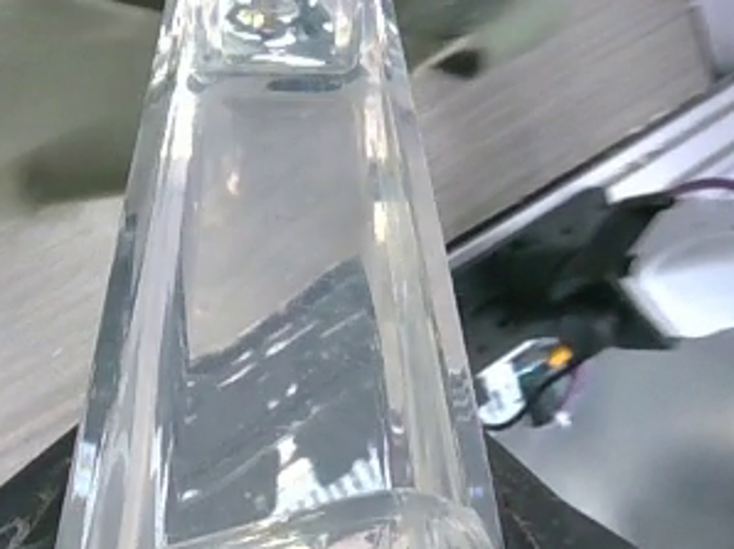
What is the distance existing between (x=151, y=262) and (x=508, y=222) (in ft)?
1.84

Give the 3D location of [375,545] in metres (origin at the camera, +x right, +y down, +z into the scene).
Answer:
(0.001, 0.026, 0.092)

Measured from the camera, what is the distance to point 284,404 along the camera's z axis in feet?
0.35

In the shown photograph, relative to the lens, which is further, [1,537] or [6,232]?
[6,232]

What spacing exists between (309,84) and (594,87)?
1.924 ft

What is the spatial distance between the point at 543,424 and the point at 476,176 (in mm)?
187

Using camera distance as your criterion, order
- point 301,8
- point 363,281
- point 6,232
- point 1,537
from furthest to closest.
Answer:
point 6,232 > point 301,8 > point 363,281 > point 1,537

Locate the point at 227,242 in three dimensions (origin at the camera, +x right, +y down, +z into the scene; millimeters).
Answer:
(-19, -4, 128)

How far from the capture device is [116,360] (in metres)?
0.11

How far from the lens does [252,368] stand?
0.364ft

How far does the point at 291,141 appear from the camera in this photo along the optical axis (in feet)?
0.49

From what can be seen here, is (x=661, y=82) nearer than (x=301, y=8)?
No

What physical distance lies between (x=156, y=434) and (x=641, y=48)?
0.70 metres

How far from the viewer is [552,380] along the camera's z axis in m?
0.70

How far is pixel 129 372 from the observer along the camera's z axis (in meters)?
0.11

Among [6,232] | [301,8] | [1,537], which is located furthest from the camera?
[6,232]

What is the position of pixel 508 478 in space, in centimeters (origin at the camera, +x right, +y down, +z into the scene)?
(1.7, 2.4, 11.5)

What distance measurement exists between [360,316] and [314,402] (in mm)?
16

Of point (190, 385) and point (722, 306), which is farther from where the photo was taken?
point (722, 306)

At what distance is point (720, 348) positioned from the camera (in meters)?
0.81

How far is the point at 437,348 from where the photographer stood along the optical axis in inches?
4.69

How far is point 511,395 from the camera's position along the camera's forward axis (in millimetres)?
679

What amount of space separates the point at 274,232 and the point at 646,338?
0.45 meters
